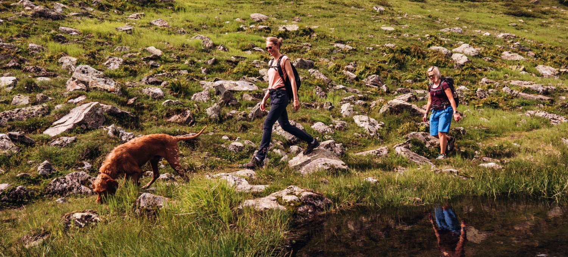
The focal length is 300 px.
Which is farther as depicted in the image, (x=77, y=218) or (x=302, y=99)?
(x=302, y=99)

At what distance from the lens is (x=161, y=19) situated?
2183 centimetres

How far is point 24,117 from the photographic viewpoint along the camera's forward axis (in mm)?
8703

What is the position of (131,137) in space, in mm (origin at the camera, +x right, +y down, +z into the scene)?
(-4203, 246, 8422)

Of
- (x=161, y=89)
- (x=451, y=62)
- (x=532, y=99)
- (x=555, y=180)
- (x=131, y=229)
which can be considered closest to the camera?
(x=131, y=229)

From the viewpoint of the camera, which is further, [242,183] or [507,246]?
[242,183]

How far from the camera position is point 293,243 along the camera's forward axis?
12.7ft

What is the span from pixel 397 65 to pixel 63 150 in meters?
16.6

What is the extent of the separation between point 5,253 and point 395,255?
4.17 metres

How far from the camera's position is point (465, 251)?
3207 millimetres

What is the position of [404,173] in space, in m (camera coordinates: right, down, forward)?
(2.64, 0.99, 6.69)

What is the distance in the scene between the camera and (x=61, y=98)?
10.0 meters

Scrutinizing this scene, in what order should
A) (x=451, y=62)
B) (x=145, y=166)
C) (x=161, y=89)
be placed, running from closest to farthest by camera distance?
1. (x=145, y=166)
2. (x=161, y=89)
3. (x=451, y=62)

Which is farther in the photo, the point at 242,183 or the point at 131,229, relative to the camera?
the point at 242,183

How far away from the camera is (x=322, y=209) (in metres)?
4.86

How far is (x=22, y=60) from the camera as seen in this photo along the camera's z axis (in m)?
12.3

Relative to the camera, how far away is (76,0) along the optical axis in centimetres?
2284

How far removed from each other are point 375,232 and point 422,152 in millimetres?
6274

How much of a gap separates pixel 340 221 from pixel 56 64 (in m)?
13.8

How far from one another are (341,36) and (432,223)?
21.0 m

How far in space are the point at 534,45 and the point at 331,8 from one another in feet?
60.2

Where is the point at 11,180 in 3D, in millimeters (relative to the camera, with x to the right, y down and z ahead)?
(-5632, 1076, 6297)

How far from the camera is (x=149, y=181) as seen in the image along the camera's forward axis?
6652mm
